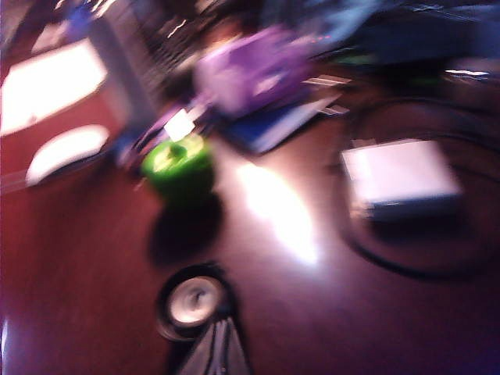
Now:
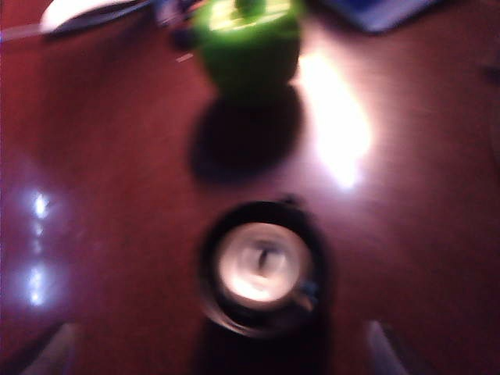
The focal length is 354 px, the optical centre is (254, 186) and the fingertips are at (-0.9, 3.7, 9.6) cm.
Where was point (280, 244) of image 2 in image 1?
[205, 288]
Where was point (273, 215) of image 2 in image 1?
[200, 272]
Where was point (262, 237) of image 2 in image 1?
[194, 286]
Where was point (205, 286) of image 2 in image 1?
[164, 322]
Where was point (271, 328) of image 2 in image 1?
[203, 334]
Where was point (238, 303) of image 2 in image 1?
[184, 326]
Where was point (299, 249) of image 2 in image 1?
[216, 288]
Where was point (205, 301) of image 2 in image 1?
[164, 331]
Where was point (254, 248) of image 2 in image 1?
[190, 293]
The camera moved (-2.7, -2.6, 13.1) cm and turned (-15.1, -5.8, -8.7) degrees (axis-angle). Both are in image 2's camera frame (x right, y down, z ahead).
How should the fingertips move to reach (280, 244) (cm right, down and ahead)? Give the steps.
In image 1: (205, 288)
Lens distortion: small
Corrected for the turn = (205, 288) rotated by (15.1, 5.8, 8.7) degrees = (235, 186)
Disparity in y = 186 - 244 = -58 px
Pixels from centre = 186 - 186 = 0 px
Depth = (focal length × move down - pixels from centre × move ahead) / disparity = (354 × (-2.6) - 0 × 13.1) / (-58) = (-920.4 - 0) / (-58) = -920.4 / (-58) = 15.9 cm
Right of the camera = (x - centre x) × depth / focal length = (280 - 254) × 15.9 / 354 = 1.2 cm
Down from the camera = (y - centre y) × depth / focal length = (244 - 186) × 15.9 / 354 = 2.6 cm
From the fingertips = (right, down, depth) - fingertips = (1.2, 2.6, 15.9) - (-0.9, 3.7, 9.6) = (2.1, -1.1, 6.3) cm
If I closed now, would that point be between the fingertips? no
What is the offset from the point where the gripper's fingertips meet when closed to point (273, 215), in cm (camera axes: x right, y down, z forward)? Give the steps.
In image 1: (200, 272)
Lens distortion: small
Corrected for the turn = (200, 272) rotated by (15.1, 5.8, 8.7) degrees = (232, 171)
Disparity in y = 171 - 215 = -44 px
Pixels from centre = 171 - 186 = -15 px
Depth = (focal length × move down - pixels from centre × move ahead) / disparity = (354 × (-2.6) - (-15) × 13.1) / (-44) = (-920.4 - (-196.5)) / (-44) = -723.9 / (-44) = 16.5 cm
Right of the camera = (x - centre x) × depth / focal length = (273 - 254) × 16.5 / 354 = 0.9 cm
Down from the camera = (y - centre y) × depth / focal length = (215 - 186) × 16.5 / 354 = 1.4 cm
From the fingertips = (right, down, depth) - fingertips = (0.9, 1.4, 16.5) - (-0.9, 3.7, 9.6) = (1.8, -2.3, 6.9) cm
If I closed now, would that point be between the fingertips? no
